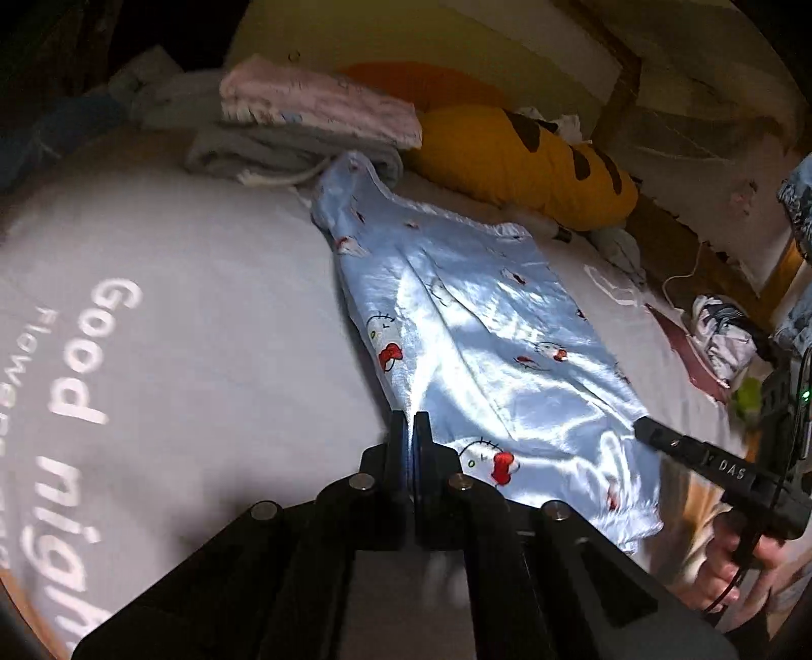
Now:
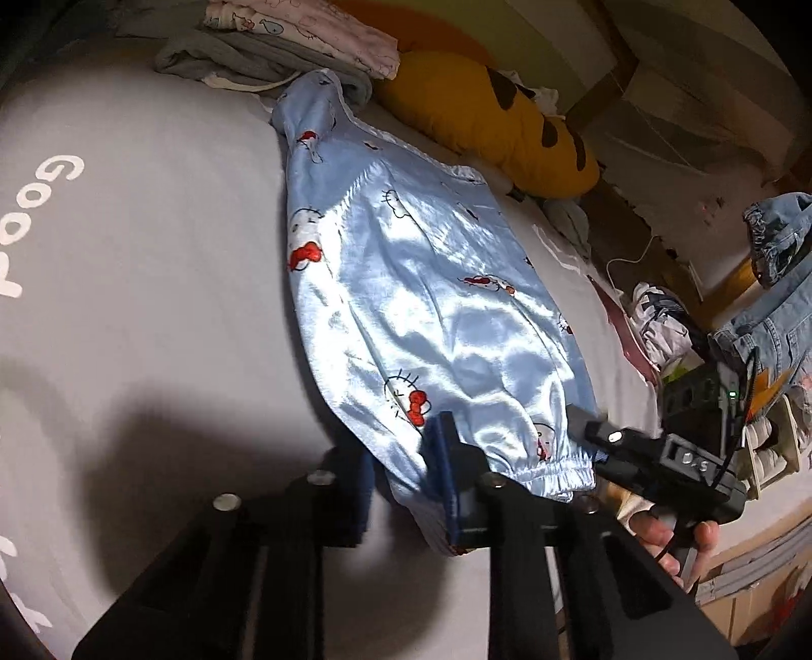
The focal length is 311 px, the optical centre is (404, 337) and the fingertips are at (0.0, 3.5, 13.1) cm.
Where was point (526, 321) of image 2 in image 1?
[581, 390]
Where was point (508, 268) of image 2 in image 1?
[559, 330]
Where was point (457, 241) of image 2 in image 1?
[505, 314]
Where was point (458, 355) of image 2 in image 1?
[522, 437]
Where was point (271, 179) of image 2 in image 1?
[323, 285]
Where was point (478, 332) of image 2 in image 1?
[536, 414]
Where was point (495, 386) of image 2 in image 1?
[563, 455]
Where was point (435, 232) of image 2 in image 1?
[482, 310]
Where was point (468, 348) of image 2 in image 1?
[529, 431]
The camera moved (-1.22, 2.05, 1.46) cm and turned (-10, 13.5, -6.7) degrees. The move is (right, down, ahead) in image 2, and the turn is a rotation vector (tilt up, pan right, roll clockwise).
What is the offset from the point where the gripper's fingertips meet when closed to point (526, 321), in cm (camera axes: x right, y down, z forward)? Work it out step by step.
In image 1: (581, 390)
Lens distortion: too large to triangulate
Estimated depth ≈ 19.2 cm
Right of the camera ≈ 8.0 cm
Down from the camera ≈ -1.1 cm
From the fingertips = (right, down, depth) - fingertips = (8.0, -1.1, 19.2) - (0.0, 3.5, 13.1) = (8.0, -4.6, 6.1) cm
Between the fingers? no
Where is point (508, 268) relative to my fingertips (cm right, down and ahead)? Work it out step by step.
In image 1: (559, 330)
Lens distortion: too large to triangulate
Estimated depth ≈ 24.9 cm
Right of the camera ≈ 8.9 cm
Down from the camera ≈ -5.9 cm
From the fingertips = (right, down, depth) - fingertips = (8.9, -5.9, 24.9) - (0.0, 3.5, 13.1) = (8.9, -9.4, 11.8) cm
Between the fingers? no
